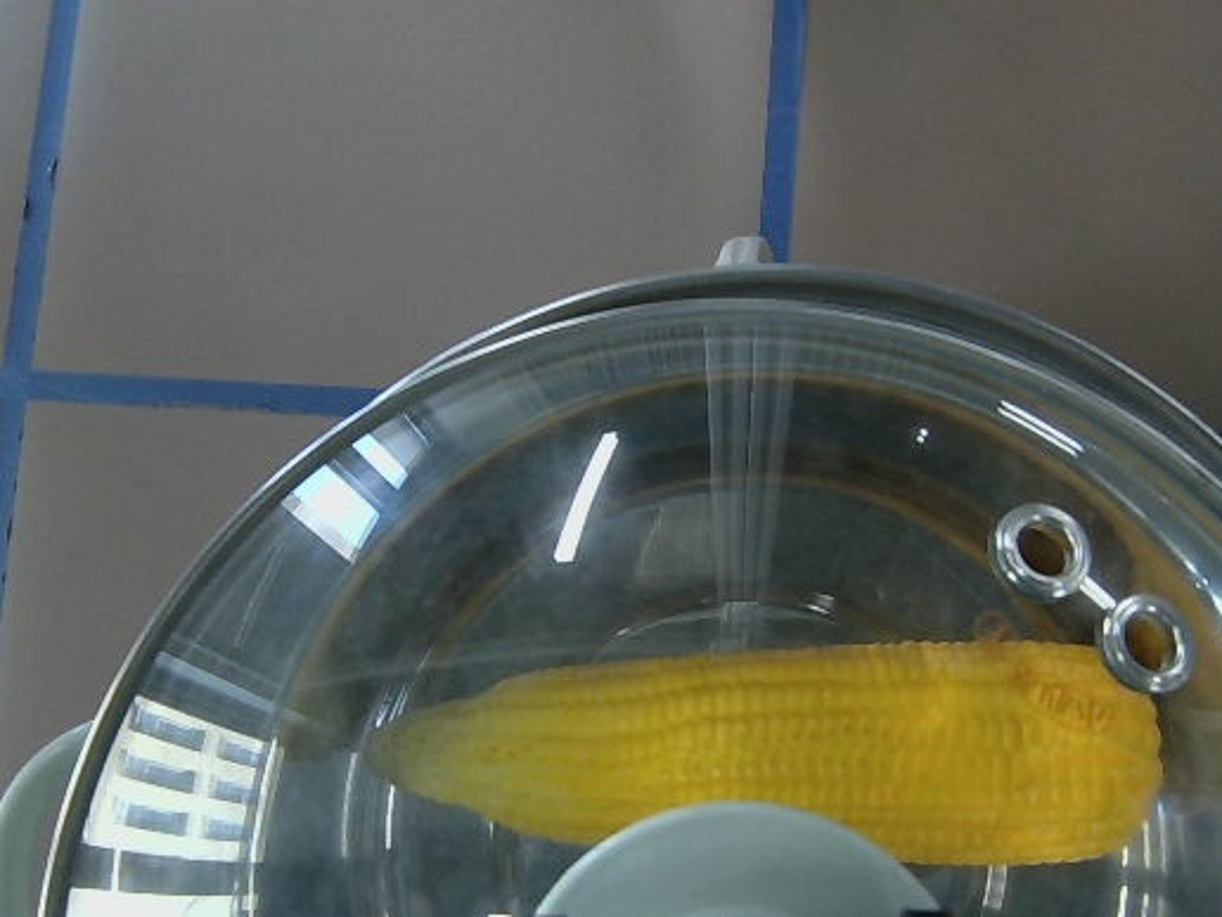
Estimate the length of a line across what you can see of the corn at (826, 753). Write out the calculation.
Real size ≈ 17.4 cm
Edges: (368, 753), (1156, 753)
Size in pixels = 1156 - 368 = 788 px
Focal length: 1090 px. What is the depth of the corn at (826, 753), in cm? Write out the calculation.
Distance from the camera = focal length * real size / size in pixels = 1090 * 17.4 / 788 = 24.1 cm
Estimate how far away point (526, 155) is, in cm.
35.5
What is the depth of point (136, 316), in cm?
35.7
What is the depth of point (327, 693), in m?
0.23
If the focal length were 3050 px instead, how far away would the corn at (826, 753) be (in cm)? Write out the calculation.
Distance from the camera = focal length * real size / size in pixels = 3050 * 17.4 / 788 = 67.3 cm
